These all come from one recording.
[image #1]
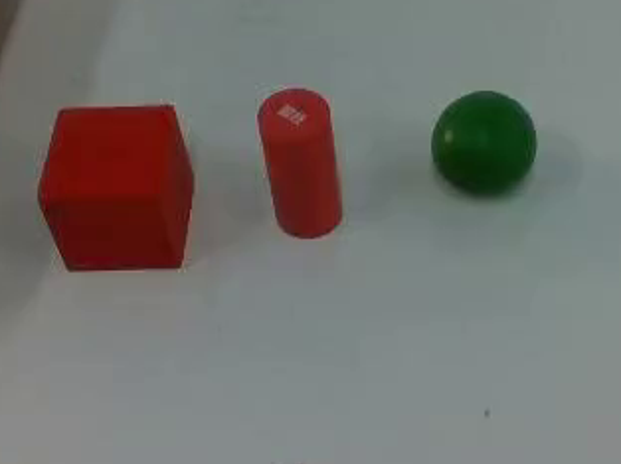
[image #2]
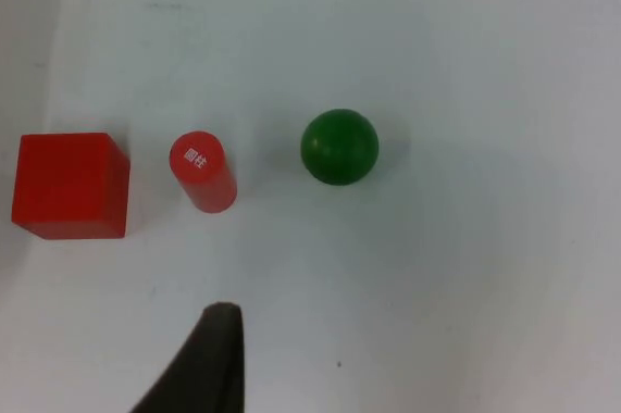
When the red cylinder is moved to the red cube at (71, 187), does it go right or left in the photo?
left
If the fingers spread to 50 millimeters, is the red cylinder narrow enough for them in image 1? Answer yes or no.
yes
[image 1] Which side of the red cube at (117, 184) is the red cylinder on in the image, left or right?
right
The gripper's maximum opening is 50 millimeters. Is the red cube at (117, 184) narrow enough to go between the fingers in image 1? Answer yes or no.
no
